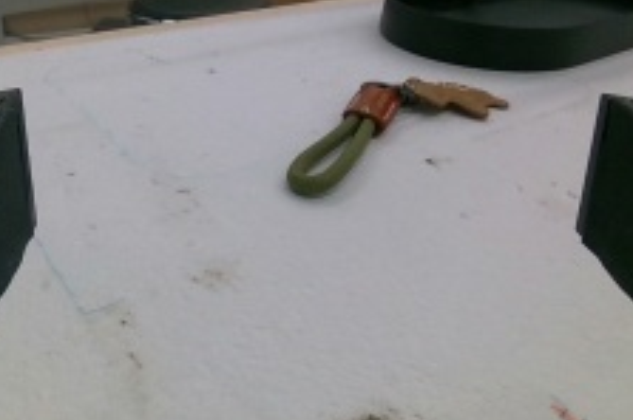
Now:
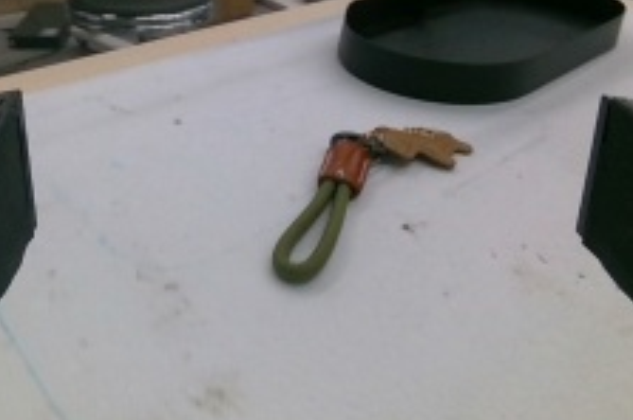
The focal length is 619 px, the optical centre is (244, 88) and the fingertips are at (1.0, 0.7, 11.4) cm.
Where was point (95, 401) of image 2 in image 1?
[95, 270]
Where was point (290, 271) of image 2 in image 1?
[303, 183]
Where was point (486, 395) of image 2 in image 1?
[495, 297]
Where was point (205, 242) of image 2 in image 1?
[223, 160]
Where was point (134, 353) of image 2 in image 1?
[139, 237]
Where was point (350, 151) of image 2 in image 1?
[378, 94]
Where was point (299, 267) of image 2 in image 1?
[312, 180]
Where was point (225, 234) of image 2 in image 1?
[244, 155]
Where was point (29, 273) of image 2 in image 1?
[50, 171]
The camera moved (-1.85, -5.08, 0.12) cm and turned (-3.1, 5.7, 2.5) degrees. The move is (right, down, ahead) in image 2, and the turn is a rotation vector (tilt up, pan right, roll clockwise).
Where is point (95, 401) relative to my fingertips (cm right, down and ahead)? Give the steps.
In image 1: (95, 270)
Lens distortion: small
With the camera's turn undone = (95, 270) rotated by (3.1, -5.7, -2.5) degrees = (38, 247)
Shift in y = 247 - 401 = -154 px
Pixels from centre = 247 - 88 = 159 px
Depth = (focal length * move down - pixels from centre * move ahead) / shift = (619 * (-5.08) - 159 * 0.12) / (-154) = (-3144.52 - 19.08) / (-154) = -3163.6 / (-154) = 20.5 cm
Right of the camera = (x - centre x) * depth / focal length = (95 - 244) * 20.5 / 619 = -4.9 cm
Down from the camera = (y - centre y) * depth / focal length = (401 - 88) * 20.5 / 619 = 10.4 cm
From the fingertips = (right, down, depth) - fingertips = (-4.9, 10.4, 20.5) - (1.0, 0.7, 11.4) = (-5.9, 9.7, 9.1) cm
Is that point where the fingertips would close? no
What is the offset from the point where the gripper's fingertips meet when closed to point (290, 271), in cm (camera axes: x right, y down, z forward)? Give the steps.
In image 1: (303, 183)
Lens distortion: small
With the camera's turn undone = (303, 183) rotated by (3.1, -5.7, -2.5) degrees = (244, 147)
Shift in y = 147 - 271 = -124 px
Pixels from centre = 147 - 88 = 59 px
Depth = (focal length * move down - pixels from centre * move ahead) / shift = (619 * (-5.08) - 59 * 0.12) / (-124) = (-3144.52 - 7.08) / (-124) = -3151.6 / (-124) = 25.4 cm
Right of the camera = (x - centre x) * depth / focal length = (290 - 244) * 25.4 / 619 = 1.9 cm
Down from the camera = (y - centre y) * depth / focal length = (271 - 88) * 25.4 / 619 = 7.5 cm
From the fingertips = (right, down, depth) - fingertips = (1.9, 7.5, 25.4) - (1.0, 0.7, 11.4) = (0.9, 6.8, 14.0) cm
Is that point where the fingertips would close? no
